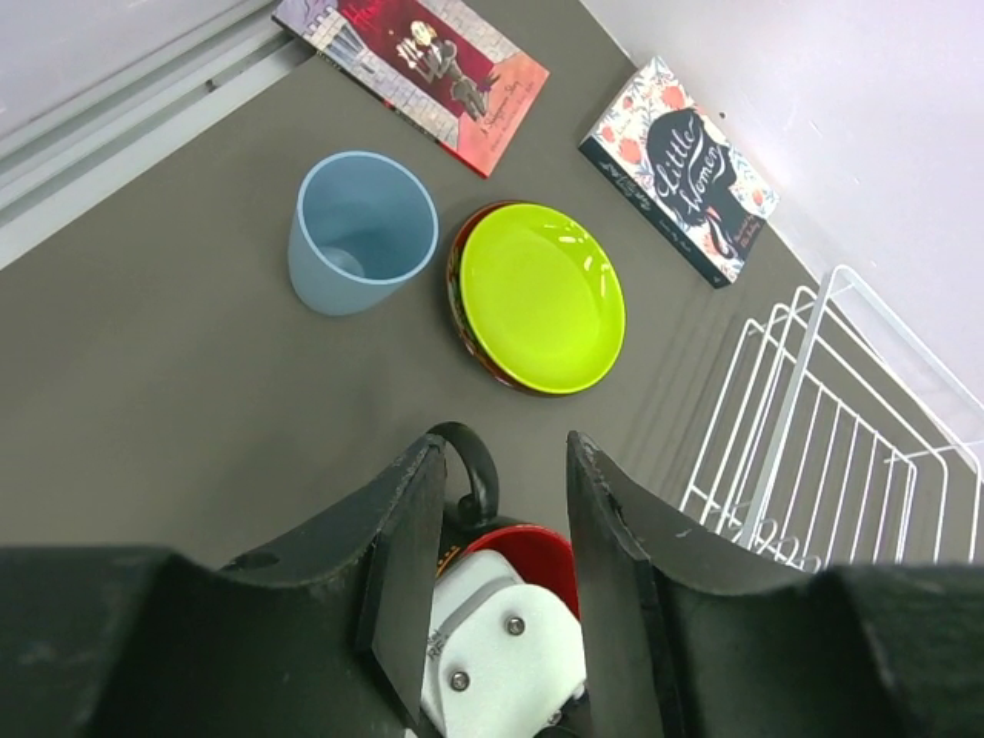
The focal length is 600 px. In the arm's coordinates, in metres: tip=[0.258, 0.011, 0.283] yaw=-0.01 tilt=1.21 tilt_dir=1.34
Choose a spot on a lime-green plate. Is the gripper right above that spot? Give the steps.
Lime-green plate: at (541, 291)
Going straight down, the gripper lands at: (298, 503)
Gap right in the image ≈ 0.167 m
Gap up in the image ≈ 0.167 m
Image right, in the arm's axes = (cos(yaw), sin(yaw)) = (cos(-0.01), sin(-0.01)) = (1.000, -0.010)
Image up, in the arm's axes = (-sin(yaw), cos(yaw)) = (0.010, 1.000)
Move = gap right × image right + gap up × image up = 0.167 × (1.000, -0.010) + 0.167 × (0.010, 1.000) = (0.169, 0.165) m
New position = tip + move = (0.258, 0.011) + (0.169, 0.165) = (0.427, 0.176) m
Distance to move = √(0.169² + 0.165²) = 0.236 m
Lined up (within 0.02 m)? 0.236 ≥ 0.02, so no
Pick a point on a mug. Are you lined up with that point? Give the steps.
Mug: at (538, 552)
Going straight down, the gripper lands at: (298, 503)
Gap right in the image ≈ 0.114 m
Gap up in the image ≈ -0.029 m
Image right, in the arm's axes = (cos(yaw), sin(yaw)) = (cos(-0.01), sin(-0.01)) = (1.000, -0.010)
Image up, in the arm's axes = (-sin(yaw), cos(yaw)) = (0.010, 1.000)
Move = gap right × image right + gap up × image up = 0.114 × (1.000, -0.010) + (-0.029) × (0.010, 1.000) = (0.114, -0.030) m
New position = tip + move = (0.258, 0.011) + (0.114, -0.030) = (0.372, -0.019) m
Distance to move = √(0.114² + (-0.030)²) = 0.118 m
Lined up (within 0.02 m)? 0.118 ≥ 0.02, so no
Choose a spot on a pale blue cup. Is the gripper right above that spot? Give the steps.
Pale blue cup: at (363, 231)
Going straight down, the gripper lands at: (298, 503)
Gap right in the image ≈ 0.020 m
Gap up in the image ≈ 0.176 m
Image right, in the arm's axes = (cos(yaw), sin(yaw)) = (cos(-0.01), sin(-0.01)) = (1.000, -0.010)
Image up, in the arm's axes = (-sin(yaw), cos(yaw)) = (0.010, 1.000)
Move = gap right × image right + gap up × image up = 0.020 × (1.000, -0.010) + 0.176 × (0.010, 1.000) = (0.022, 0.176) m
New position = tip + move = (0.258, 0.011) + (0.022, 0.176) = (0.280, 0.187) m
Distance to move = √(0.022² + 0.176²) = 0.177 m
Lined up (within 0.02 m)? 0.177 ≥ 0.02, so no
